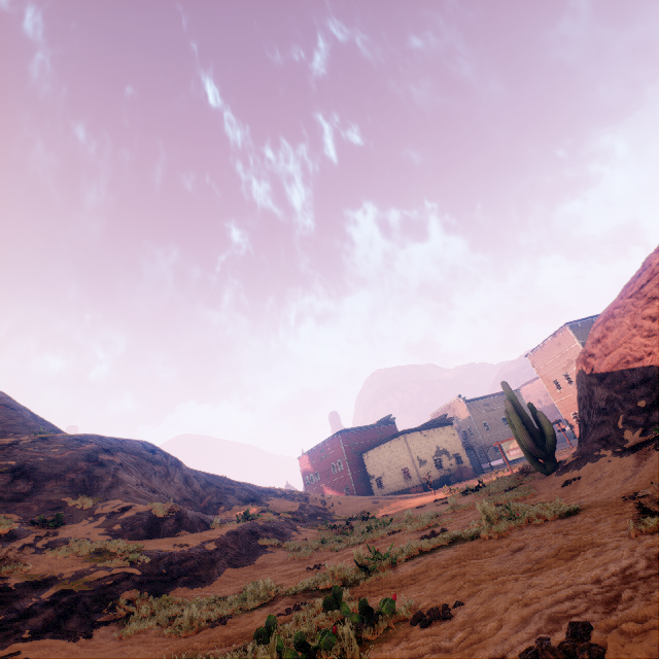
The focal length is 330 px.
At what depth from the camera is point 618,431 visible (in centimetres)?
1010

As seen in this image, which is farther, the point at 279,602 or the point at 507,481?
the point at 507,481

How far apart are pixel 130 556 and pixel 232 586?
10.3 feet

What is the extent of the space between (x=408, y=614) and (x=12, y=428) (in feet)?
119

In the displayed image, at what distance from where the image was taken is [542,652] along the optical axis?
1938mm

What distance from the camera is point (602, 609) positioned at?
2.33m

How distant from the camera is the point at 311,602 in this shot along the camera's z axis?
5.43 m

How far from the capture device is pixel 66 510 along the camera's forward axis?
536 inches

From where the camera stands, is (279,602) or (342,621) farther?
(279,602)

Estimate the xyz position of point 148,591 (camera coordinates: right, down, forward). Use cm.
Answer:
(-458, 664, 835)

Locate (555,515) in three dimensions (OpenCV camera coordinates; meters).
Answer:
(4.47, 3.67, 6.51)

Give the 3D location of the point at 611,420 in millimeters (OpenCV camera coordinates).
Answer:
(9308, 3012, 10891)

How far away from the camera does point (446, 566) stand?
5.44 m

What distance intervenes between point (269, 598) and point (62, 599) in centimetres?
470

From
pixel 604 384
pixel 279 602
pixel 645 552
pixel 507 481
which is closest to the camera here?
pixel 645 552

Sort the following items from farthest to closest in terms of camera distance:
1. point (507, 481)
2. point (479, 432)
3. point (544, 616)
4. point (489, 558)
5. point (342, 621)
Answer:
1. point (479, 432)
2. point (507, 481)
3. point (489, 558)
4. point (342, 621)
5. point (544, 616)

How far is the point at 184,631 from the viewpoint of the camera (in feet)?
19.3

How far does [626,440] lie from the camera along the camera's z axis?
943cm

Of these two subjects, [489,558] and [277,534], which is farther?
[277,534]

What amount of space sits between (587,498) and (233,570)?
33.0ft

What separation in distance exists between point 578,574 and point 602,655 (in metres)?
1.90

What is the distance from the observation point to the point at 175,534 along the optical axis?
13.5 m

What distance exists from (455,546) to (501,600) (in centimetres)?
376
